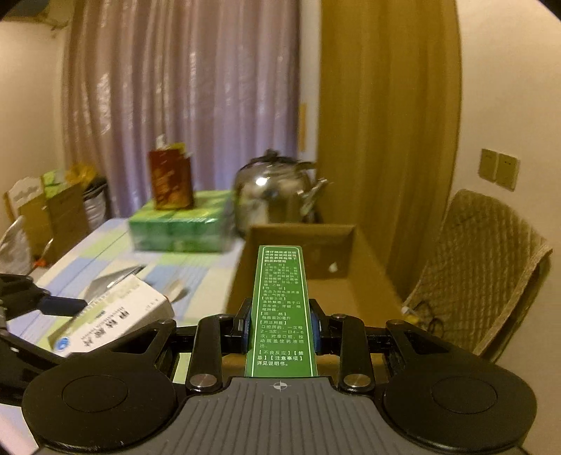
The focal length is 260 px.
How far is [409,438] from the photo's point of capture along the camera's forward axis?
0.036 metres

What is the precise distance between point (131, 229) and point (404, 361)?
0.705 metres

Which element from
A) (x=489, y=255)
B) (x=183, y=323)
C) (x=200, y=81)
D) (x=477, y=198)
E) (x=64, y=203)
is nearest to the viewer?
(x=183, y=323)

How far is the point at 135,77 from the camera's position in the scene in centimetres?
123.5

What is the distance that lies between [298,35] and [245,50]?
0.323 m

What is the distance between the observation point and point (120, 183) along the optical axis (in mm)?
1546

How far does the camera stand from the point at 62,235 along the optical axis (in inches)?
41.46

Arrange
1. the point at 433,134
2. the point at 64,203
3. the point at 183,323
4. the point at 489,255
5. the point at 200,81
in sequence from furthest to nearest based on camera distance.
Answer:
the point at 200,81 > the point at 64,203 > the point at 433,134 > the point at 489,255 > the point at 183,323

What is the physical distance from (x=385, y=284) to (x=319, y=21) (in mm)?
731

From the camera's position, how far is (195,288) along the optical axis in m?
0.524

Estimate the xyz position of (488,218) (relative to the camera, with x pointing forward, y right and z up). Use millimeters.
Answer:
(526, 551, 63)

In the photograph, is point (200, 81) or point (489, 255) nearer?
point (489, 255)

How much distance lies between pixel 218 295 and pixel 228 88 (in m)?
1.341

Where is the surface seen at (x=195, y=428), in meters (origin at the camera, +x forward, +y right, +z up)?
(0.041, -0.017, -0.037)

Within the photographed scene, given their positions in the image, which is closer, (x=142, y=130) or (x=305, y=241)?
(x=305, y=241)

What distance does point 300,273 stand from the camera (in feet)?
0.449

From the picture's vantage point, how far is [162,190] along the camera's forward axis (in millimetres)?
630

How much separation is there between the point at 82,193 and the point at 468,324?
1.907 m

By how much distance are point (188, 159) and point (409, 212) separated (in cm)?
71.4

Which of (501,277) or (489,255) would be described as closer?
(501,277)

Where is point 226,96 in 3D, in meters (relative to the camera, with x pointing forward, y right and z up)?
(1.377, -0.315, 0.870)

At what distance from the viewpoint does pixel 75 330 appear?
0.174 metres

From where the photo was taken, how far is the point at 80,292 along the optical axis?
472 millimetres
